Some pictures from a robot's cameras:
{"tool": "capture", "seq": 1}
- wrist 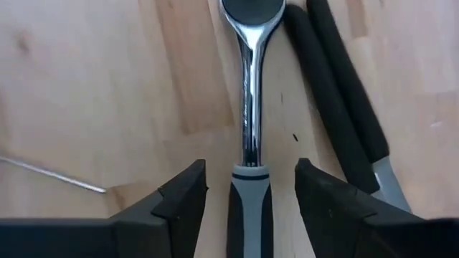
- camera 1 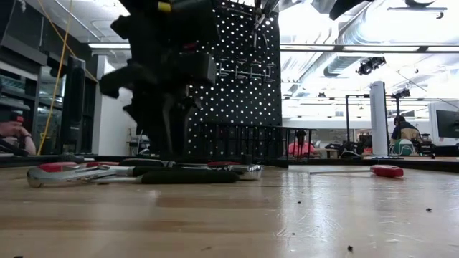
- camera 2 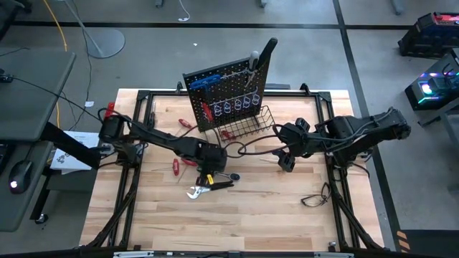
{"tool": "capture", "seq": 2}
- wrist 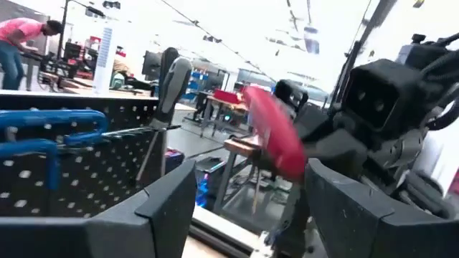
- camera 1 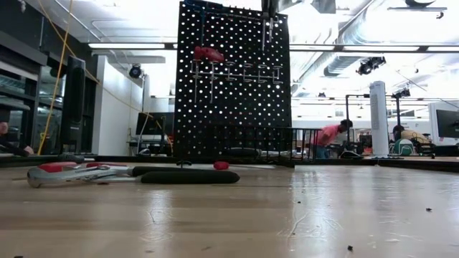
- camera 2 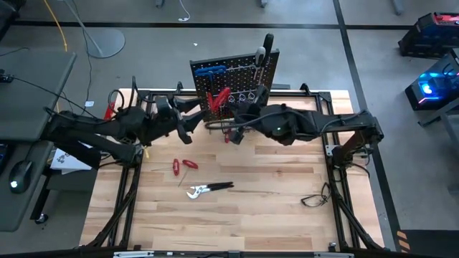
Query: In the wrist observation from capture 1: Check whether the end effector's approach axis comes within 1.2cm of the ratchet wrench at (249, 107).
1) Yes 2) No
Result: 2)
